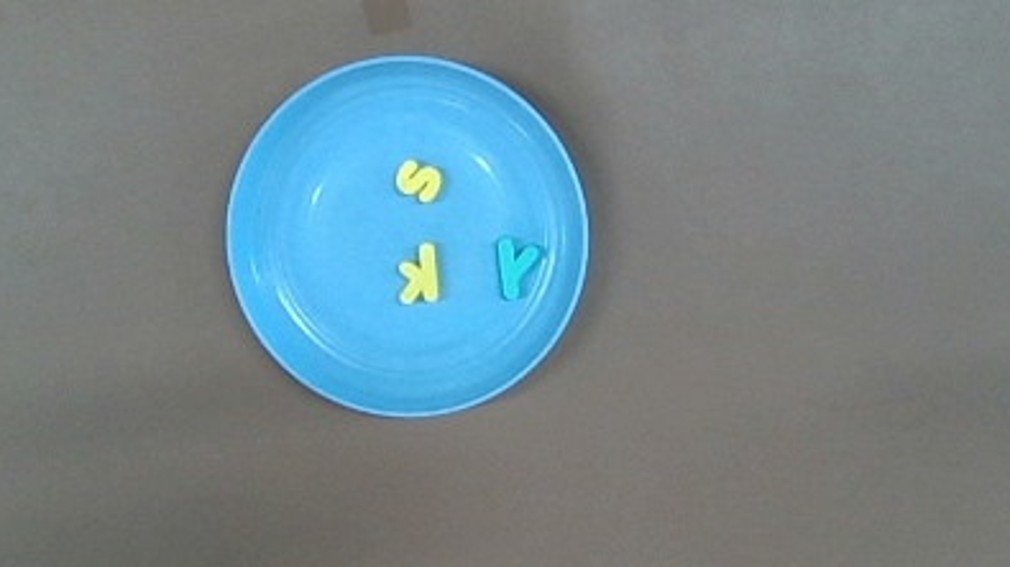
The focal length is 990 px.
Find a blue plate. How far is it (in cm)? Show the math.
Pixel: (290, 338)
Edges: (226, 237), (589, 237)
Span in the image = 589 - 226 = 363 px
True span: about 19.9 cm
Depth = focal length * true span / span in the image = 990 * 19.9 / 363 = 54.3 cm
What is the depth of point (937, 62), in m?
0.55
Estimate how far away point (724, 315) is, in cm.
56.4
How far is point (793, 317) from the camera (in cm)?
56.3
